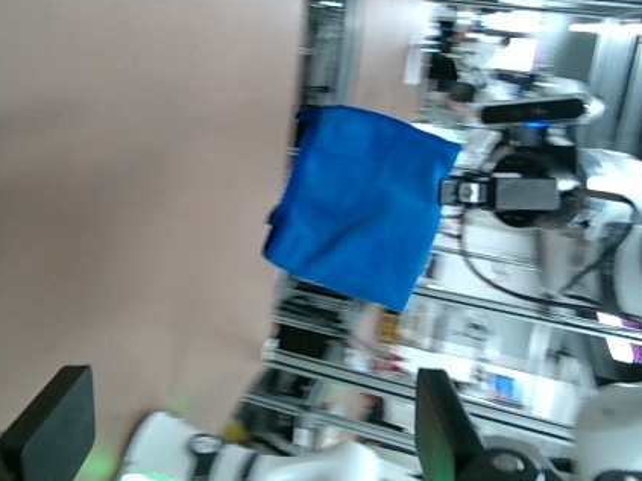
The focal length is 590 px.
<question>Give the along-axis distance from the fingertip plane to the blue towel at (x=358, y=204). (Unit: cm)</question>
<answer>about 38 centimeters</answer>
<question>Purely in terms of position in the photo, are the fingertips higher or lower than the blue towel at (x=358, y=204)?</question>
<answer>lower</answer>
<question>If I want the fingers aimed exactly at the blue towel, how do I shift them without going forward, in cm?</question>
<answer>right: 7 centimeters, up: 1 centimeter</answer>
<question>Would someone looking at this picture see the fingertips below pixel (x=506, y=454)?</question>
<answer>no</answer>
